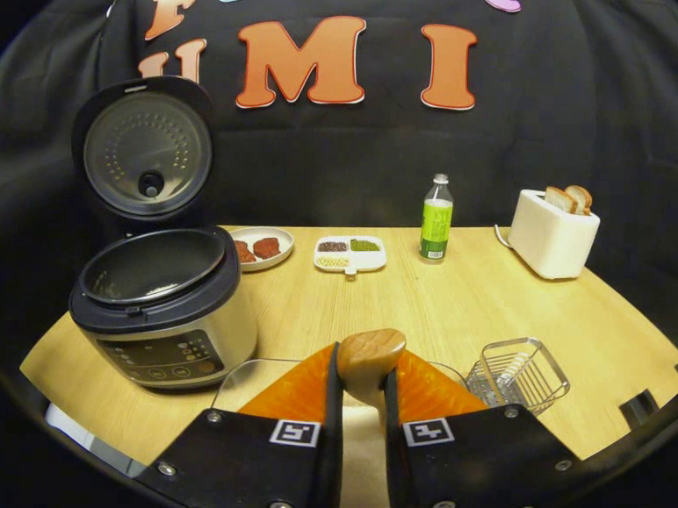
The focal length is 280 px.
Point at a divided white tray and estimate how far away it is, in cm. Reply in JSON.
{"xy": [349, 253], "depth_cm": 62.5}
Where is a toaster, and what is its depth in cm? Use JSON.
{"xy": [554, 237], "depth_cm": 45.4}
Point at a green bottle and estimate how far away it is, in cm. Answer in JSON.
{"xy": [437, 228], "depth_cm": 56.1}
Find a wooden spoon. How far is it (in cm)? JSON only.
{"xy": [372, 350], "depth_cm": 11.0}
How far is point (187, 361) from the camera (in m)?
0.214
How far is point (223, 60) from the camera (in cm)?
62.1
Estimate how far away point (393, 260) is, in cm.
61.2
